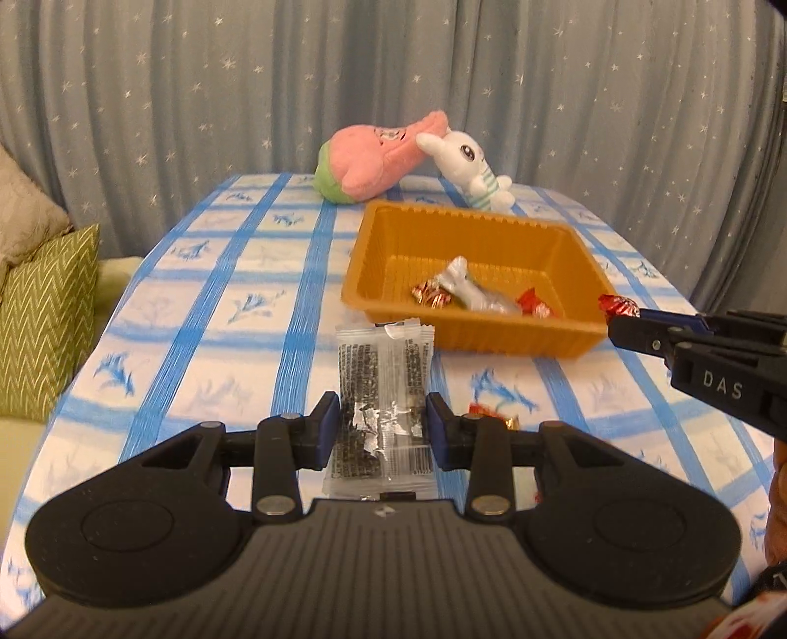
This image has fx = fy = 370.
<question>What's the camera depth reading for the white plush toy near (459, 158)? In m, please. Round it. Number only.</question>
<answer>0.53</answer>
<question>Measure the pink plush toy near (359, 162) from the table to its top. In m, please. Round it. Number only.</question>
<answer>0.14</answer>
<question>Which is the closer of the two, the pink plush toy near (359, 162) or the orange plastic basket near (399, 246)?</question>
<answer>orange plastic basket</answer>
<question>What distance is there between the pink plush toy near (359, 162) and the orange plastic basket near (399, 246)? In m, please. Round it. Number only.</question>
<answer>0.17</answer>
